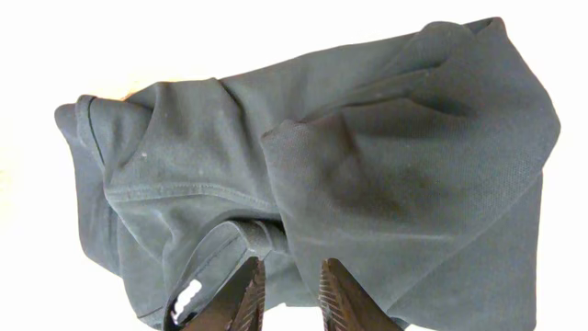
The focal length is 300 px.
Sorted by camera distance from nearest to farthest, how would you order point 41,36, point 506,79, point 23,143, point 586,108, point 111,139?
point 506,79, point 586,108, point 111,139, point 41,36, point 23,143

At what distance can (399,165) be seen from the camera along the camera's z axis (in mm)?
141

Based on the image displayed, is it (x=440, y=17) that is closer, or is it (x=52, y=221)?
(x=440, y=17)

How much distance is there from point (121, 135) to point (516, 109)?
0.213m

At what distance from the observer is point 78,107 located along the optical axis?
0.647ft

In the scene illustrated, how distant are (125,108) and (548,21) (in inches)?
9.51

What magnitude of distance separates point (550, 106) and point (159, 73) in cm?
23.5

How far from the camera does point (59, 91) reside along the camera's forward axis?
261 millimetres

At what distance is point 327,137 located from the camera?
0.465ft

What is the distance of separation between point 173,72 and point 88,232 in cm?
17.2

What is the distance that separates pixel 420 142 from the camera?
0.136 meters

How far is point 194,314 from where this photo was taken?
229mm

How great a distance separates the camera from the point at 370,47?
0.567 ft

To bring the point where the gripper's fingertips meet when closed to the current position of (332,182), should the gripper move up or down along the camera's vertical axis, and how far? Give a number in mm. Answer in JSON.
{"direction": "up", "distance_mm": 26}

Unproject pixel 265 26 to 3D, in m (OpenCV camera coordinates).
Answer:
(-0.017, -0.088, 0.190)

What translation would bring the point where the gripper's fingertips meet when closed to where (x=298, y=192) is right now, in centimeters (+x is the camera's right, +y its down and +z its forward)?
(0.4, -2.1, 5.1)

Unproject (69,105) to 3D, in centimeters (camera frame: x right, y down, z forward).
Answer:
(-18.1, -4.8, 24.1)

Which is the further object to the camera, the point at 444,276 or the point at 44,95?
the point at 44,95

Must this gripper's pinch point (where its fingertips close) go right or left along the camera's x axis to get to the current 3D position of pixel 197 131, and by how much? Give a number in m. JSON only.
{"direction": "left", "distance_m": 0.054}

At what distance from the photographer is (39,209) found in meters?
0.317

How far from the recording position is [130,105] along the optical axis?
0.640 feet

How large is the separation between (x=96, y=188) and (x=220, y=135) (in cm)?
16.2

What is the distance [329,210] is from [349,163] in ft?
0.082

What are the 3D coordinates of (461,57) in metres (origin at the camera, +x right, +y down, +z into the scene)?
(0.079, -0.049, 0.137)

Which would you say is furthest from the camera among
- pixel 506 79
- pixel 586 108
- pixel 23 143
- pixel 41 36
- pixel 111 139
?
pixel 23 143

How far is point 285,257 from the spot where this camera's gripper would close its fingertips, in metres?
0.112

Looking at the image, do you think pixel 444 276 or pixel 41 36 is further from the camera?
pixel 41 36
